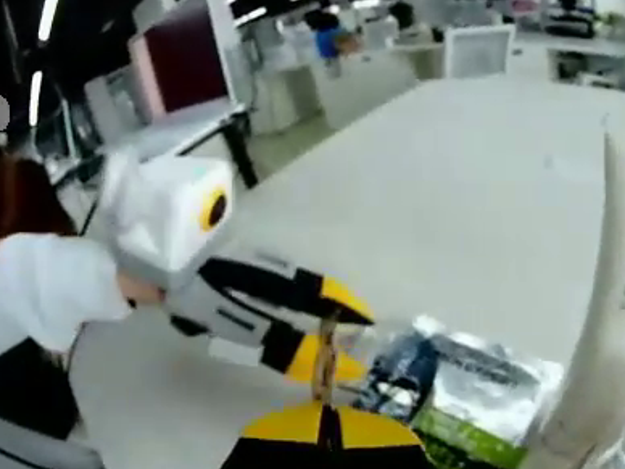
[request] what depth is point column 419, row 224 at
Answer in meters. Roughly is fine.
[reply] 0.36 meters
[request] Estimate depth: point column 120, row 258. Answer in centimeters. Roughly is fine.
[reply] 19 centimeters
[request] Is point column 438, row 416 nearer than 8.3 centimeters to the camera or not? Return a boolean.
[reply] False
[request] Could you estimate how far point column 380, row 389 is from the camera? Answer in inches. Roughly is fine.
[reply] 8 inches
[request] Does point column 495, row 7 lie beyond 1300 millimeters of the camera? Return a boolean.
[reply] True
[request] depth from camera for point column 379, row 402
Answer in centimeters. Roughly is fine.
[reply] 20 centimeters
